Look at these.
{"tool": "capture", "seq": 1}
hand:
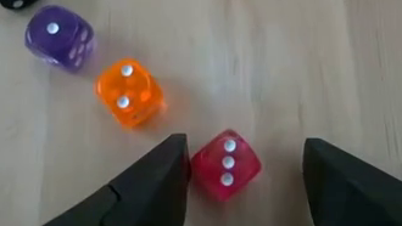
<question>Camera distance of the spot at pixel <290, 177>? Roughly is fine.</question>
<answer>~0.10 m.</answer>
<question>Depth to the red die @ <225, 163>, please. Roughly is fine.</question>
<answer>~0.09 m.</answer>
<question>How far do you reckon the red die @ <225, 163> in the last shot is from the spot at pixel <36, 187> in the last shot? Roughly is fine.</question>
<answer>~0.04 m.</answer>
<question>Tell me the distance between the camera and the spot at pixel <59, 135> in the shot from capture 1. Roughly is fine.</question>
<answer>~0.10 m.</answer>
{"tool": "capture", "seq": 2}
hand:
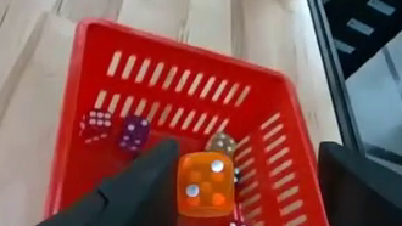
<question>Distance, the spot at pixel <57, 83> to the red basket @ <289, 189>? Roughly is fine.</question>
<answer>~0.13 m.</answer>
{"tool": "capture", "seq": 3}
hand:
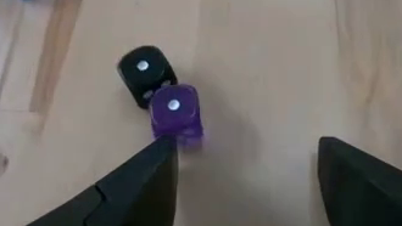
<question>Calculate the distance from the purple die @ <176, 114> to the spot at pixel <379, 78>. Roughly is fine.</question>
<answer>~0.06 m.</answer>
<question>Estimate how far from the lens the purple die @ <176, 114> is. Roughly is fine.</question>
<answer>~0.10 m.</answer>
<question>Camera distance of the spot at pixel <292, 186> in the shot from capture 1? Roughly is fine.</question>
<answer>~0.10 m.</answer>
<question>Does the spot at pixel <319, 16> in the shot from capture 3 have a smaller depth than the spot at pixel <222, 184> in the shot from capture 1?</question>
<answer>Nope.</answer>
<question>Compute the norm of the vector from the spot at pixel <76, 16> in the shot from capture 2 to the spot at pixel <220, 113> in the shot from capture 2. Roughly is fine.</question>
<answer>~0.11 m.</answer>
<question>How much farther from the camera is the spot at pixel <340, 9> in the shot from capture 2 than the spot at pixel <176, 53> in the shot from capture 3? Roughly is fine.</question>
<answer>0.46 m.</answer>
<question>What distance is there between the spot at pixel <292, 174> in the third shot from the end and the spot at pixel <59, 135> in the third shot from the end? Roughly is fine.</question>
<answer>~0.06 m.</answer>
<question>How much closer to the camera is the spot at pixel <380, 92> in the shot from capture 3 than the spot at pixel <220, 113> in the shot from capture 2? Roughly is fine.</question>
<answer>0.11 m.</answer>
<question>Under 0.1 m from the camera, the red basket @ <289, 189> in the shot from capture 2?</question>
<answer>Nope.</answer>
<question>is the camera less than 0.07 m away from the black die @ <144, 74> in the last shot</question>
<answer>Nope.</answer>
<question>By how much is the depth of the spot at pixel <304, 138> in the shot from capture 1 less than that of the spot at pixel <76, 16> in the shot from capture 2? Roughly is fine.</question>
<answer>0.15 m.</answer>
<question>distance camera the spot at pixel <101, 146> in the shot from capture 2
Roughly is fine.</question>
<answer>~0.20 m.</answer>
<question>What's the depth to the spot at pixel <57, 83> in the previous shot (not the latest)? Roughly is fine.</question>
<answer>~0.22 m.</answer>
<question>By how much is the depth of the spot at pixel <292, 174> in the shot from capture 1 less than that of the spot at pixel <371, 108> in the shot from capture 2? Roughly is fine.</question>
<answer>1.96 m.</answer>
